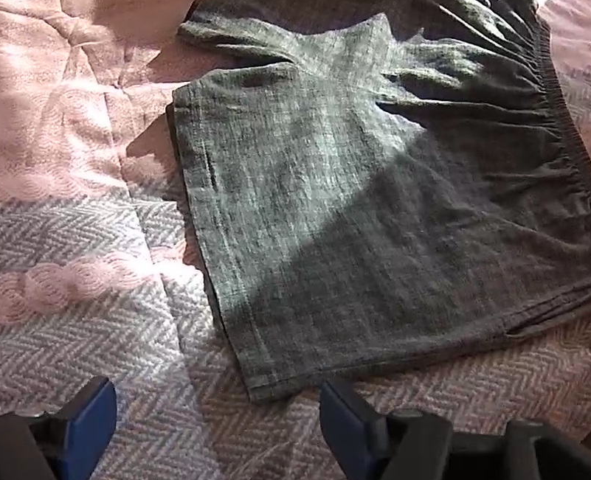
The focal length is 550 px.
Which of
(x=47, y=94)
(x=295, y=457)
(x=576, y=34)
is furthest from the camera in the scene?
(x=576, y=34)

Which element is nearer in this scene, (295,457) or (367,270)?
(295,457)

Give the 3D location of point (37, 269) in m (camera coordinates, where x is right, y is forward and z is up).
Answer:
(-0.174, 0.344, -0.019)

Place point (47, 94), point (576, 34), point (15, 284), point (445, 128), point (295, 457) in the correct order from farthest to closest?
point (576, 34) > point (445, 128) > point (47, 94) > point (15, 284) > point (295, 457)

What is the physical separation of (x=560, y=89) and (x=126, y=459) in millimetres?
479

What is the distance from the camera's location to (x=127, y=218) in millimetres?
399

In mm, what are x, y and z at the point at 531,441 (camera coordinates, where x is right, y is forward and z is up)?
(43, 87, -35)

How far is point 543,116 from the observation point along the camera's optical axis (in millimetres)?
465

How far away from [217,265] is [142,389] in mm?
101

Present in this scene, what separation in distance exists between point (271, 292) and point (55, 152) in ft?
0.67

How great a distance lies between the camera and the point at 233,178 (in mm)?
414

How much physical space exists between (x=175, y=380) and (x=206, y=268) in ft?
0.28

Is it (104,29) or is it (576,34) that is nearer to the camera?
(104,29)

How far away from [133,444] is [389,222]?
238 mm

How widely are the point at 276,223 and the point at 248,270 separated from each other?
0.142ft

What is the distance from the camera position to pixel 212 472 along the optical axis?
30.1 cm

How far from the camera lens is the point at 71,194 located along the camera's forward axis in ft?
1.30

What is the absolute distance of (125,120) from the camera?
43.0 centimetres

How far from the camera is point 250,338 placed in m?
0.35

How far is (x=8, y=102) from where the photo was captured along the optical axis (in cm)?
40.6

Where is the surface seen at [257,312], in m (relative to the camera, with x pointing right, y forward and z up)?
(-0.025, 0.358, -0.047)

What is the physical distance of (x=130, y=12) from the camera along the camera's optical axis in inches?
18.88

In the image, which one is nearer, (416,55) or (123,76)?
(123,76)
